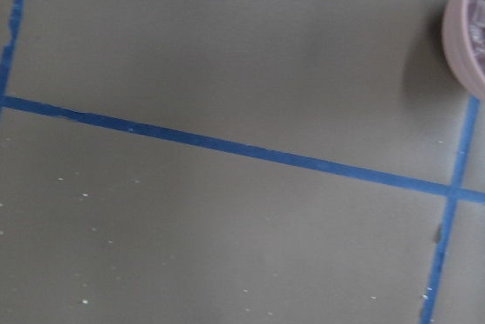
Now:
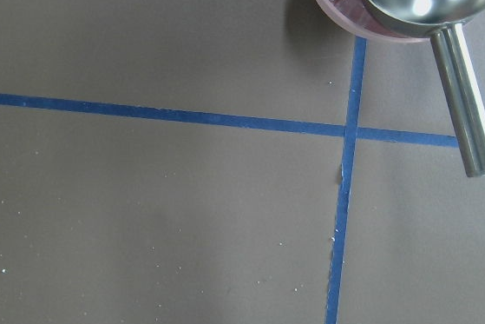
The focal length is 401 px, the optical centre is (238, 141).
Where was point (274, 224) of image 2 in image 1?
[369, 277]
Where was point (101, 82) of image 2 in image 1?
[213, 117]
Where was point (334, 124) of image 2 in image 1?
[439, 183]
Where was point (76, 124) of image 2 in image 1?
[182, 156]
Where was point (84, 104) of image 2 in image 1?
[192, 137]
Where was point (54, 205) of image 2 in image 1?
[148, 237]
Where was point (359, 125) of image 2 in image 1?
[462, 186]
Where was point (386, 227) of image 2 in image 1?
[476, 289]
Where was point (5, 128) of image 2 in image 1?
[106, 152]
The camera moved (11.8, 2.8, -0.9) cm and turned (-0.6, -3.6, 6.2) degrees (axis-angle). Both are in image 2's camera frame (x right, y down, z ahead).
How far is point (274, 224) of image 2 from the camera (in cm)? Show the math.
In image 1: (369, 277)
Lens distortion: small
Without the rotation = (369, 277) rotated by (0.6, 3.6, -6.2) degrees = (411, 259)
Disparity in x = 411 - 274 = 137 px
Pixels from centre = 411 - 238 = 173 px
Depth = (focal length × move right - pixels from centre × move ahead) / disparity = (401 × 11.8 - 173 × (-0.9)) / 137 = (4731.8 - (-155.7)) / 137 = 4887.5 / 137 = 35.7 cm
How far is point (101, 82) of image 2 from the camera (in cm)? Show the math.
In image 1: (213, 117)
Lens distortion: small
Without the rotation = (213, 117) rotated by (0.6, 3.6, -6.2) degrees = (236, 114)
Disparity in x = 236 - 101 = 135 px
Pixels from centre = 236 - 238 = -2 px
Depth = (focal length × move right - pixels from centre × move ahead) / disparity = (401 × 11.8 - (-2) × (-0.9)) / 135 = (4731.8 - 1.8) / 135 = 4730 / 135 = 35.0 cm
